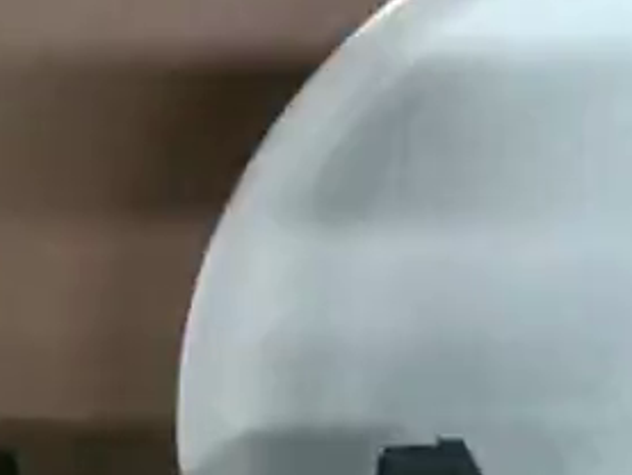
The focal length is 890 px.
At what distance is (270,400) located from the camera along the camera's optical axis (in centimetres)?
16.2

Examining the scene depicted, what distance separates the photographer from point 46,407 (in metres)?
0.170

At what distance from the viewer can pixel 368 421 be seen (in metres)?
0.168

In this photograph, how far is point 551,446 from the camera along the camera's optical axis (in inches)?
6.79

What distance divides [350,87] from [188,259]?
0.144ft

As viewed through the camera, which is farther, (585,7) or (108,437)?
(108,437)

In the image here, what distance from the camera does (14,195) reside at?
0.520 feet

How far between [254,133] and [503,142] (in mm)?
44

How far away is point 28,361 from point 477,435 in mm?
87

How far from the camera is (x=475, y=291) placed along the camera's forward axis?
164mm

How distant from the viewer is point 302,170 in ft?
0.496

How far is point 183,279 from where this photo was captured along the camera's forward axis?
0.164 metres

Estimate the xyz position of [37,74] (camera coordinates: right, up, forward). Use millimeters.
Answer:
(-50, 29, 153)

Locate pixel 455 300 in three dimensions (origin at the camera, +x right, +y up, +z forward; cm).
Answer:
(2.5, -1.1, 16.4)

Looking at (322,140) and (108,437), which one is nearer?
(322,140)

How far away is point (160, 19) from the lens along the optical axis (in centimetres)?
15.1

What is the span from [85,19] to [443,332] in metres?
0.086

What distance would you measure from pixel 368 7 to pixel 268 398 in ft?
0.236

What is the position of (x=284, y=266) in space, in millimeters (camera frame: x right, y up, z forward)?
(-6, -5, 157)
